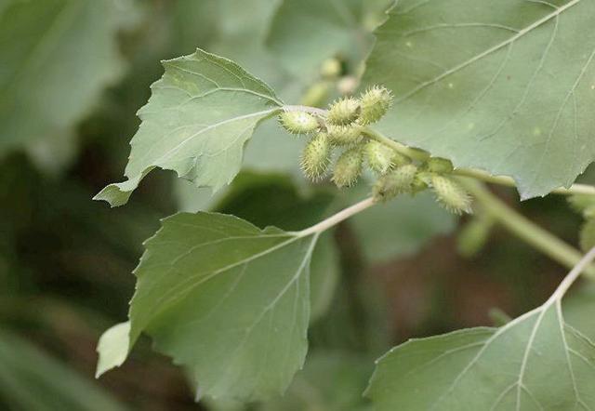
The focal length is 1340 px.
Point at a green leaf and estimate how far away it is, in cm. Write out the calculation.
Position in the image: (226, 301)
Edge pixels: (163, 221), (291, 377)
Size in pixels = sqrt((291 - 163)**2 + (377 - 221)**2) = 202 px
True size ~ 7.7 cm
Depth = focal length * true size / size in pixels = 1340 * 7.7 / 202 = 51.1 cm
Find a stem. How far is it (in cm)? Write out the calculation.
Position in the image: (337, 218)
Edge pixels: (298, 236), (373, 200)
Size in pixels = sqrt((373 - 298)**2 + (236 - 200)**2) = 83 px
True size ~ 3.1 cm
Depth = focal length * true size / size in pixels = 1340 * 3.1 / 83 = 50.0 cm
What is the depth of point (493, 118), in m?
0.479
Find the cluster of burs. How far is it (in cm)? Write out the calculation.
Position in the image: (368, 151)
Edge pixels: (284, 112), (470, 203)
Size in pixels = sqrt((470 - 284)**2 + (203 - 112)**2) = 207 px
True size ~ 7.2 cm
Depth = focal length * true size / size in pixels = 1340 * 7.2 / 207 = 46.6 cm
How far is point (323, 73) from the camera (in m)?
0.655
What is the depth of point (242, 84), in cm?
47.6
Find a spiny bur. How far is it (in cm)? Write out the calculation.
Position in the image: (316, 157)
Edge pixels: (311, 179), (322, 133)
Size in pixels = sqrt((322 - 311)**2 + (179 - 133)**2) = 47 px
True size ~ 1.6 cm
Depth = focal length * true size / size in pixels = 1340 * 1.6 / 47 = 45.6 cm
